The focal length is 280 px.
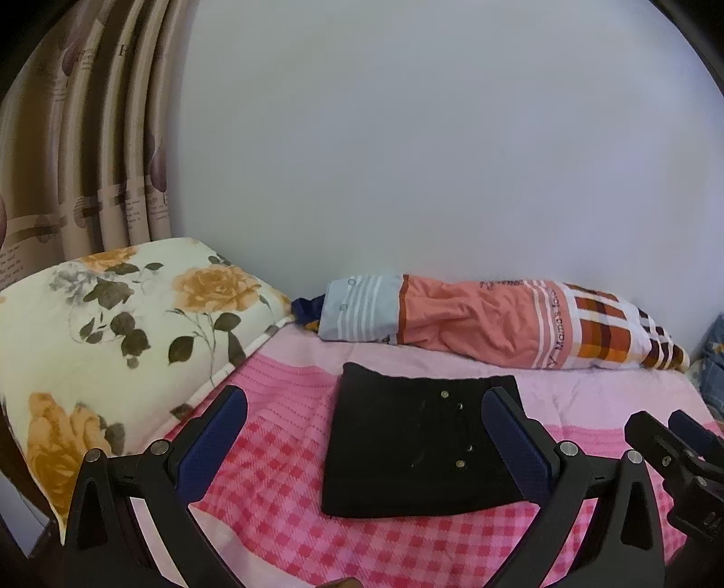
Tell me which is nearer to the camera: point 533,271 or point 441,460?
point 441,460

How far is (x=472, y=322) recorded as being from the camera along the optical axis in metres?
0.480

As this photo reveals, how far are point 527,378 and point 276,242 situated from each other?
64.6 centimetres

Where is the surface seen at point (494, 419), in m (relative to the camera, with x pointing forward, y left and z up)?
(0.093, -0.051, -0.044)

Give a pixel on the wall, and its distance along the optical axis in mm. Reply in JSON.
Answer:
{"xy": [430, 158], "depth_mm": 500}

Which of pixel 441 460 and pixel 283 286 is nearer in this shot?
pixel 441 460

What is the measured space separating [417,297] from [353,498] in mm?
391

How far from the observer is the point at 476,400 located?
0.334m

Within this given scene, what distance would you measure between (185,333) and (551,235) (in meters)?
0.726

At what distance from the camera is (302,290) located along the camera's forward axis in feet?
2.330

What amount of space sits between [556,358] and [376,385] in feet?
1.186

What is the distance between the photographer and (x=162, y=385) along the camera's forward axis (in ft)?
0.971

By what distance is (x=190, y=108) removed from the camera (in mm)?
544

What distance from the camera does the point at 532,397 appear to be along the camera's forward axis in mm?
392

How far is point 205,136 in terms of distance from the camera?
1.901ft

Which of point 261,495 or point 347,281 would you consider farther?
point 347,281

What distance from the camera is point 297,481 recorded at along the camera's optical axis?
26.1 centimetres

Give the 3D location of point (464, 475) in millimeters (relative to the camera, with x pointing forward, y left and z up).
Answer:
(256, -115, -191)
